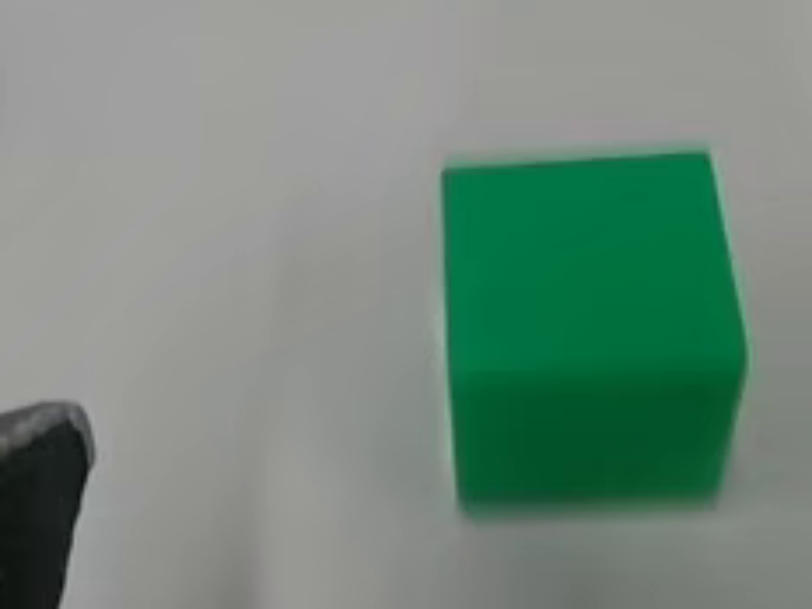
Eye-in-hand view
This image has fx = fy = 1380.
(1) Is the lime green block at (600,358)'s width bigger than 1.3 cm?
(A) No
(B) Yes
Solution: B
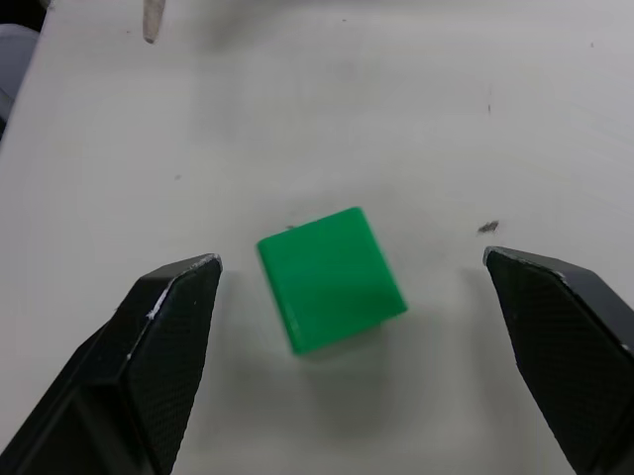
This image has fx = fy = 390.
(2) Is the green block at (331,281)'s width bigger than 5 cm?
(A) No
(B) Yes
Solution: A
